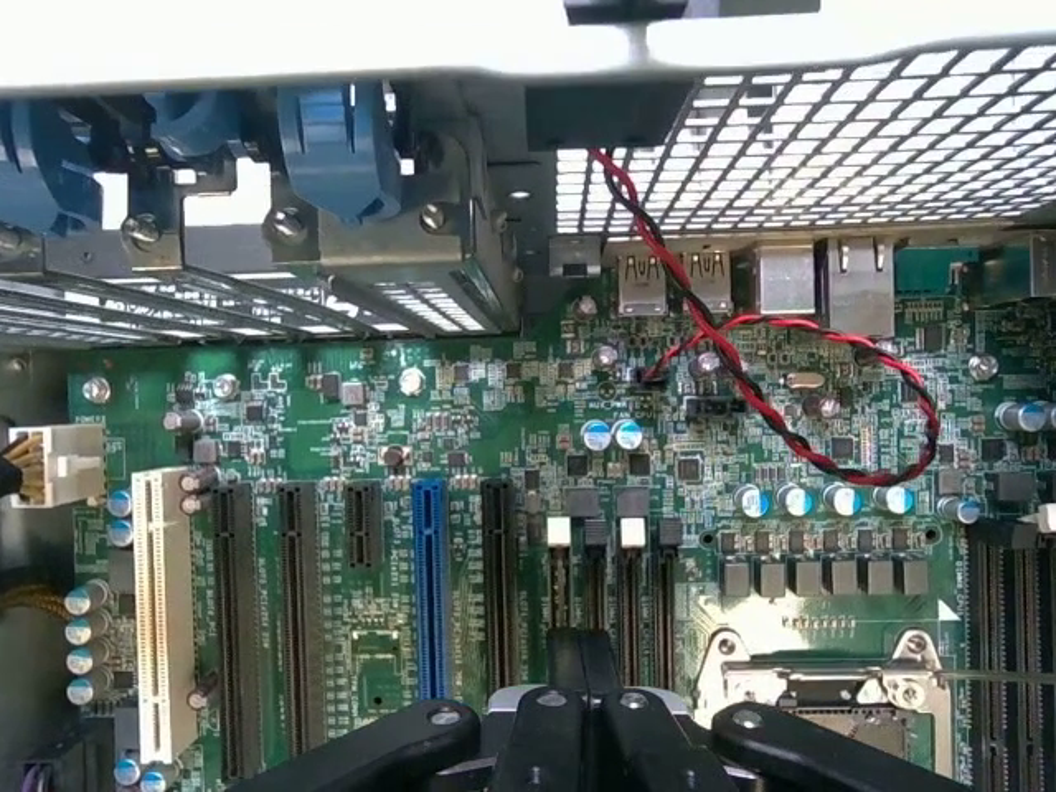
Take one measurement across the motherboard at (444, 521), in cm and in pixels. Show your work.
Physical size ≈ 29.1 cm
Edge pixels: (75, 526), (1018, 514)
Apparent size = √((1018 − 75)² + (526 − 514)²) = 943 px
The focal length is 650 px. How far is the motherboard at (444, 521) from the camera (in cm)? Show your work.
Depth = focal length × physical size / apparent size = 650 × 29.1 / 943 = 20.1 cm
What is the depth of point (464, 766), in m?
0.089
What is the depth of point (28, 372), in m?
0.196
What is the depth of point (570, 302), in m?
0.198
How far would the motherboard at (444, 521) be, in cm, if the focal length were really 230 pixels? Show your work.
Depth = focal length × physical size / apparent size = 230 × 29.1 / 943 = 7.1 cm
